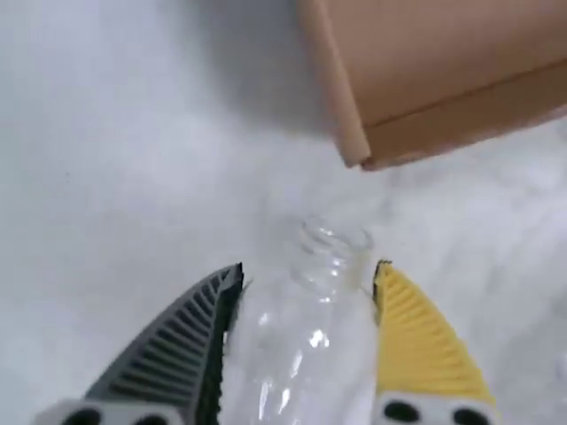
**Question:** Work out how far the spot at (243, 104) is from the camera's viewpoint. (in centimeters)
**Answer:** 14.1 centimeters.

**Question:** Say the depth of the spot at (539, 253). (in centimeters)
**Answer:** 15.0 centimeters.

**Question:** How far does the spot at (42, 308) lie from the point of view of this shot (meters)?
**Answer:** 0.158 meters.

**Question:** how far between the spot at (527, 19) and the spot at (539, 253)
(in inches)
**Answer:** 3.2 inches.

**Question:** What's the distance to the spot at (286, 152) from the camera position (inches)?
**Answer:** 5.7 inches.

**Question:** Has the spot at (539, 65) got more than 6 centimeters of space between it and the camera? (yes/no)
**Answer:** Yes.

